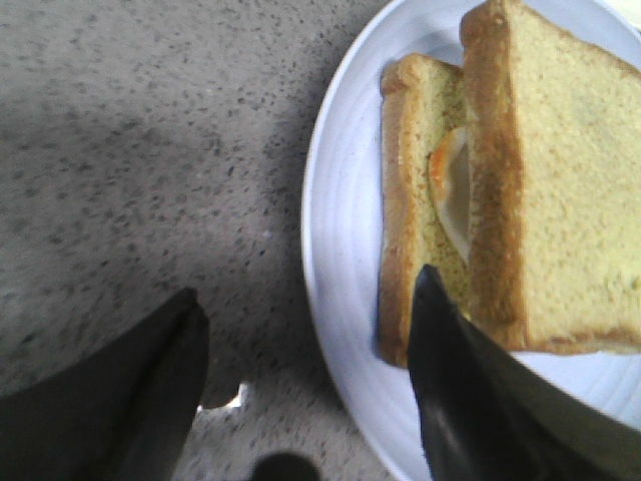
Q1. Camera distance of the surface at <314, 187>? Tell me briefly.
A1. It's about 162 millimetres away.

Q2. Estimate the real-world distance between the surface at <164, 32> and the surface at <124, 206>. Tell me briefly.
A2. I get 66 millimetres.

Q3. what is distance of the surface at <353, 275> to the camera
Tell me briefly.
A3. Its depth is about 186 millimetres.

